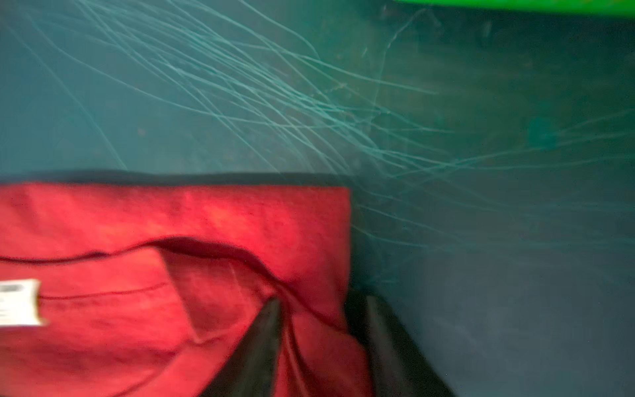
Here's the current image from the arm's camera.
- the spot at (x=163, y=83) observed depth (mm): 106
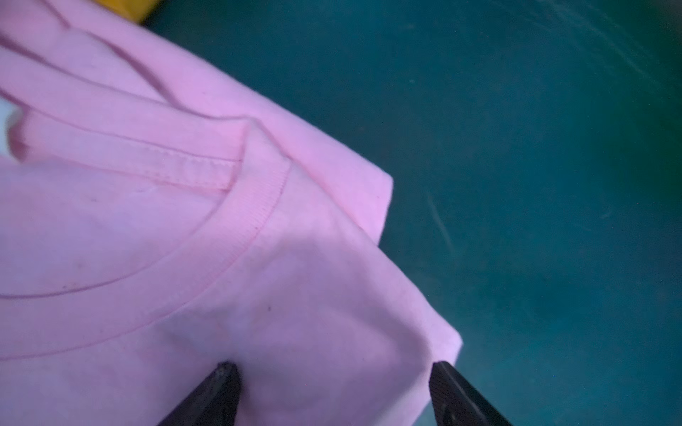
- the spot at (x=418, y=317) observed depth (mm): 102
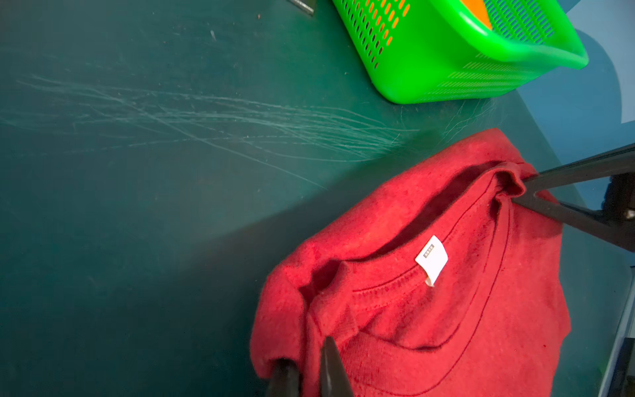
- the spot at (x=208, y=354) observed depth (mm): 115
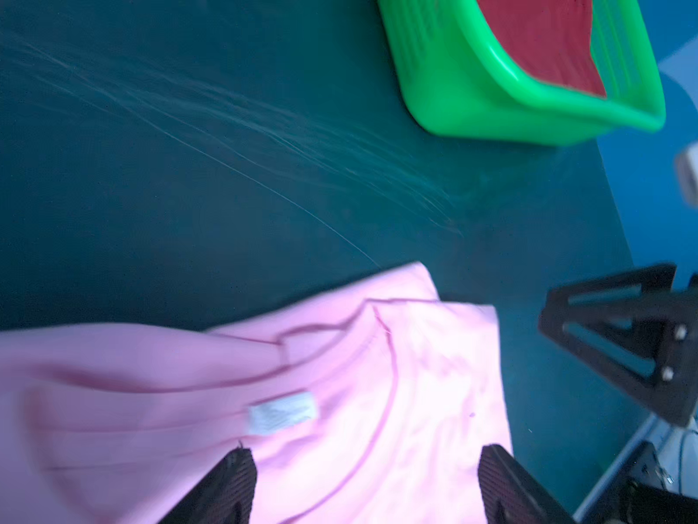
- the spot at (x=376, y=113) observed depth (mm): 244
